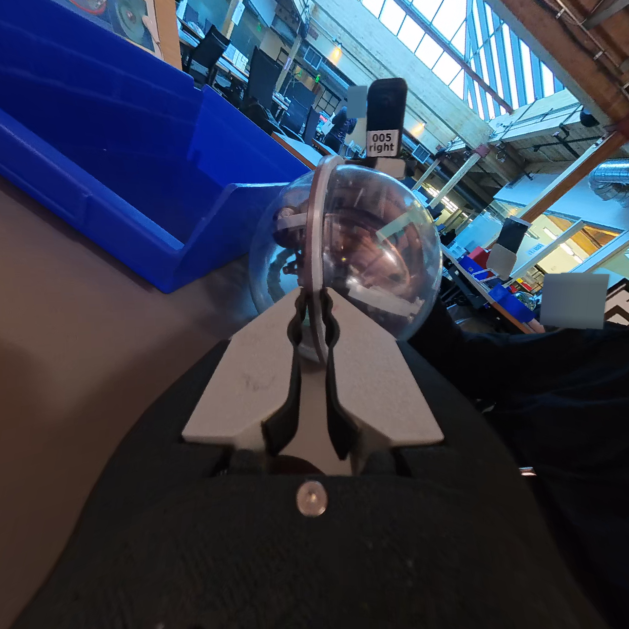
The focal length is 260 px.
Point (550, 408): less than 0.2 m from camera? No.
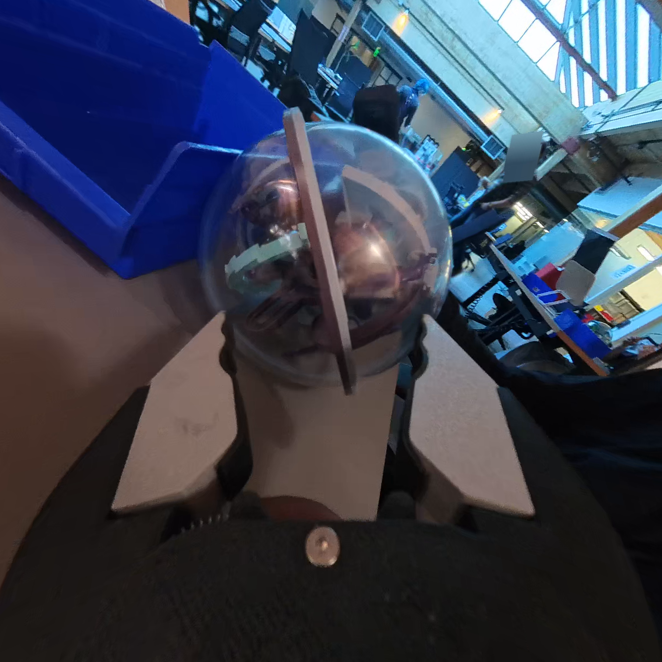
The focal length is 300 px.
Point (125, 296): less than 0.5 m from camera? Yes.
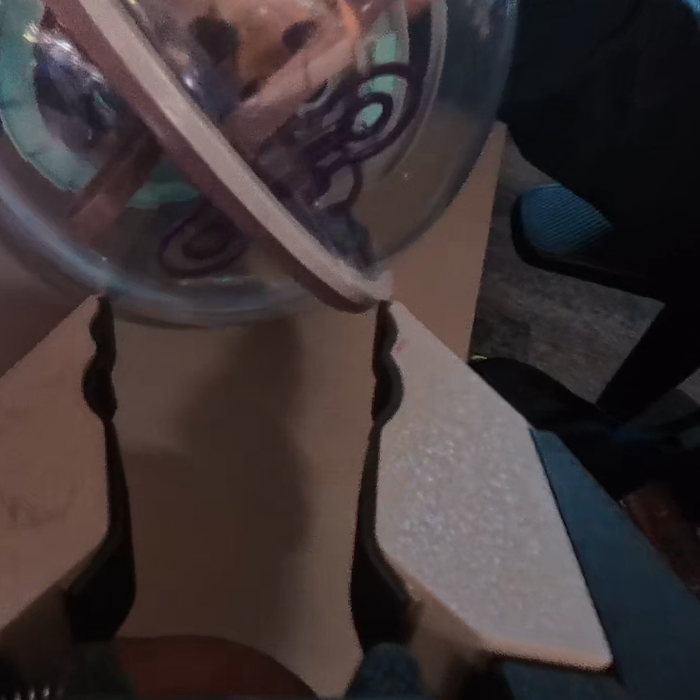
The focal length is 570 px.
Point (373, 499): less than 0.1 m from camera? Yes.
